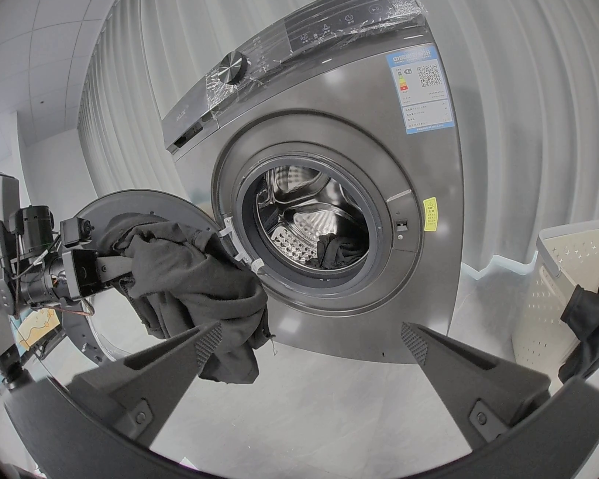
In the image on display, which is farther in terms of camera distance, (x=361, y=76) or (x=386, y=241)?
(x=386, y=241)

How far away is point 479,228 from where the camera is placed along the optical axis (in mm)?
549

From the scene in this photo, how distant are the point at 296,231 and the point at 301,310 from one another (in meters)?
0.330

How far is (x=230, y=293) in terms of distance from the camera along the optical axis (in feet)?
0.617

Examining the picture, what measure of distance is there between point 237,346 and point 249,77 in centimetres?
38.4

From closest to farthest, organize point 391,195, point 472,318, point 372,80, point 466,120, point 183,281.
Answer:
point 183,281 → point 372,80 → point 391,195 → point 466,120 → point 472,318

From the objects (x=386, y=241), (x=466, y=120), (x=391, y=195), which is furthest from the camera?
(x=466, y=120)

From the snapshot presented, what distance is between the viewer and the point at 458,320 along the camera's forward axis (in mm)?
507

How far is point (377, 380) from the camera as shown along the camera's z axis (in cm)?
46.4

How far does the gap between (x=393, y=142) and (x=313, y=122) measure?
12.2 cm

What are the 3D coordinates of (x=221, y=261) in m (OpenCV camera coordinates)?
(-0.081, 0.023, 0.192)

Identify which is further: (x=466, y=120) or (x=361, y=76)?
(x=466, y=120)

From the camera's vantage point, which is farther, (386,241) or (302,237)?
(302,237)

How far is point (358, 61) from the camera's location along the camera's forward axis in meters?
0.182

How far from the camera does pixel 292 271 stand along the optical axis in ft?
1.667

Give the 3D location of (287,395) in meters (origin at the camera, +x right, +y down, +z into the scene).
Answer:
(-0.041, 0.492, 0.511)

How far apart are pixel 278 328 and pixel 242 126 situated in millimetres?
602

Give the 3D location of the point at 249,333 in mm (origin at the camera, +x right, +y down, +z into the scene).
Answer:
(-58, 109, 208)

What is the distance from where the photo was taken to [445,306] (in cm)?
31.4

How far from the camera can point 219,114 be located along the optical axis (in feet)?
0.999

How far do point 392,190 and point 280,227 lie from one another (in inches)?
20.73

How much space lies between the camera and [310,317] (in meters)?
0.510

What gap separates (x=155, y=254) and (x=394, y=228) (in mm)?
320
